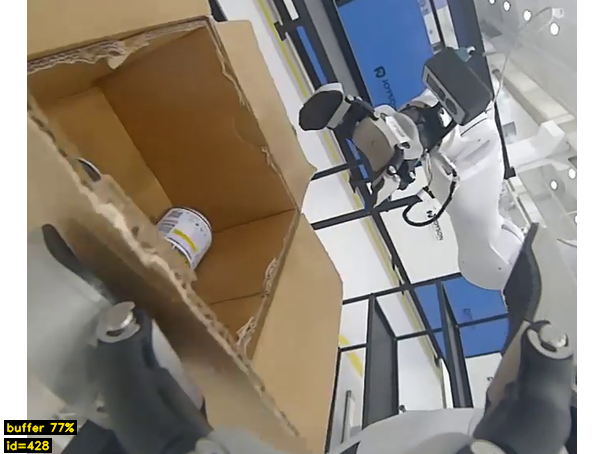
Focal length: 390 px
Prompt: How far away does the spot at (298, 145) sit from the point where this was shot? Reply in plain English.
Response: About 53.8 centimeters from the camera.

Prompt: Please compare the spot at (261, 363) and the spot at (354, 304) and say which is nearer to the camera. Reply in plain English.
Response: It looks like the spot at (261, 363) is nearer.

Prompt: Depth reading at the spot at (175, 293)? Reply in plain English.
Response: It's about 10.2 centimeters away.

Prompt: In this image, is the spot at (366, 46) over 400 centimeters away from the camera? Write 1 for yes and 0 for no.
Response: 0

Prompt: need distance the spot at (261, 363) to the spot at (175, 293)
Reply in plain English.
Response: Roughly 22.3 centimeters.

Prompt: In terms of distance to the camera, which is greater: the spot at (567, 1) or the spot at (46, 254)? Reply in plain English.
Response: The spot at (567, 1) is further away.

